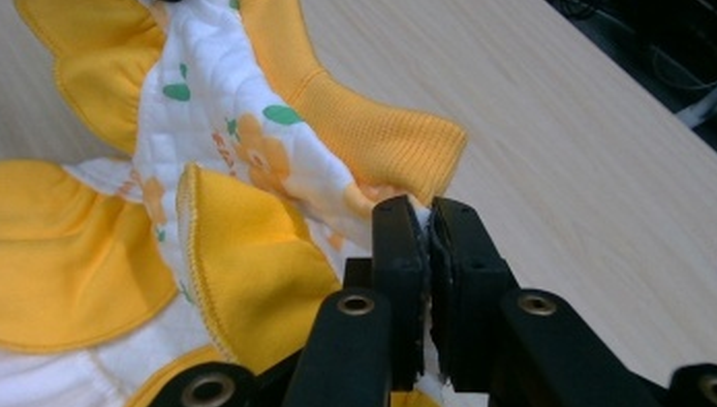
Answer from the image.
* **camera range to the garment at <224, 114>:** 12.1 centimeters
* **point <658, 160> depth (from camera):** 32.1 centimeters
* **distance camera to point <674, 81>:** 144.5 centimeters
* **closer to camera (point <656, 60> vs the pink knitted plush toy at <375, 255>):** Can't see any pink knitted plush toy
